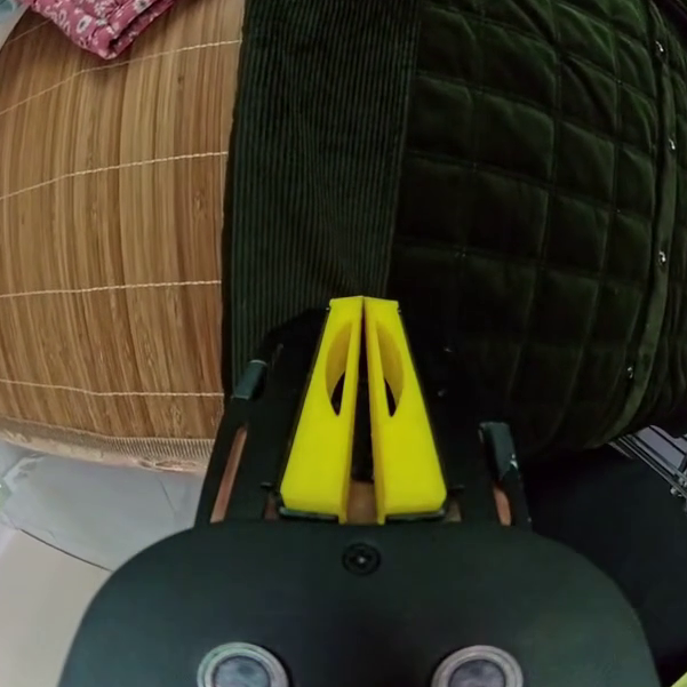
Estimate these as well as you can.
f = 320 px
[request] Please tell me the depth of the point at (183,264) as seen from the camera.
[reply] It's roughly 14.3 centimetres from the lens.
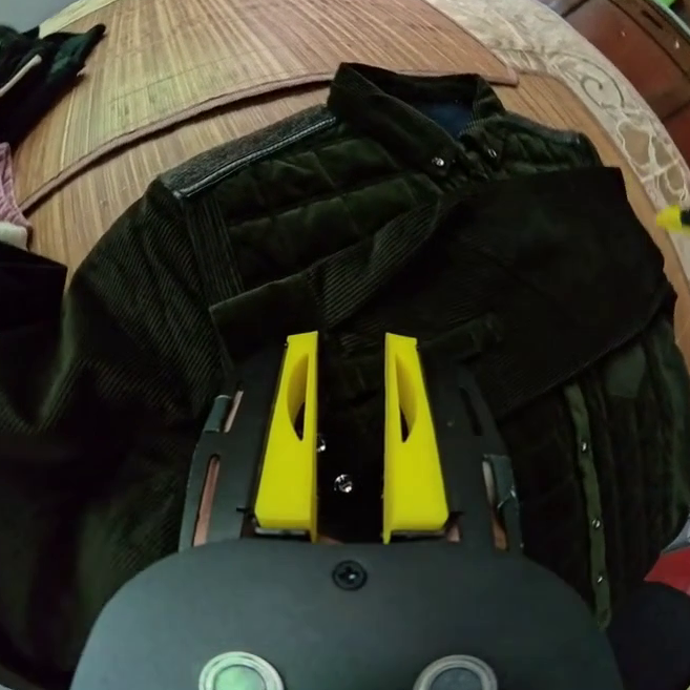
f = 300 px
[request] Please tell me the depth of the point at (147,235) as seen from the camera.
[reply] It's roughly 14.0 centimetres from the lens.
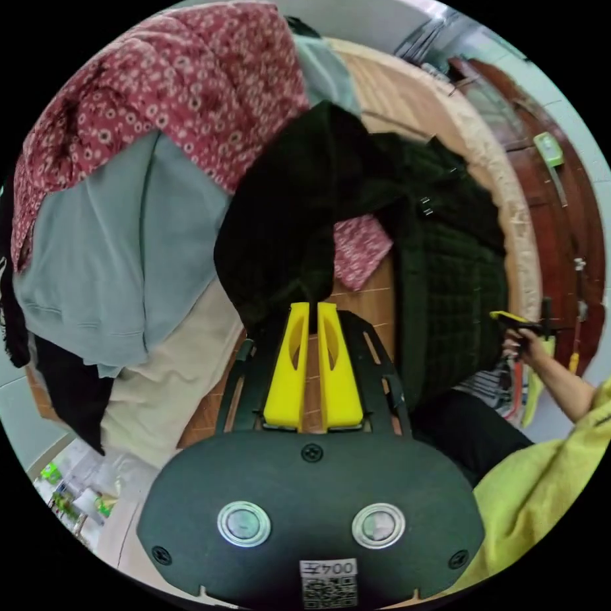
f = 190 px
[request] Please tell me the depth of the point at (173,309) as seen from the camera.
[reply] It's roughly 19.7 centimetres from the lens.
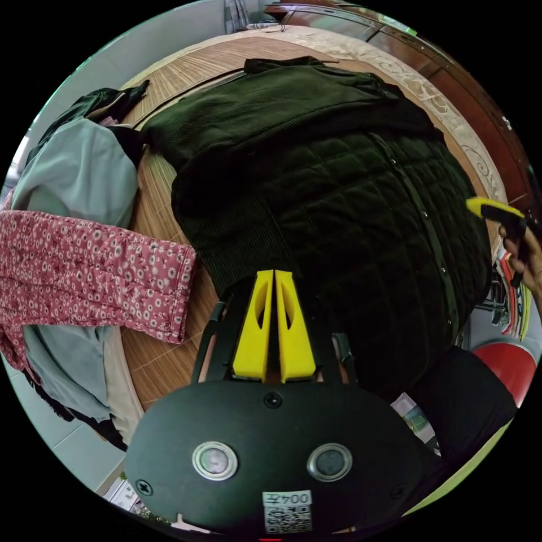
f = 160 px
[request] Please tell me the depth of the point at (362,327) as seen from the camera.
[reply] It's roughly 15.2 centimetres from the lens.
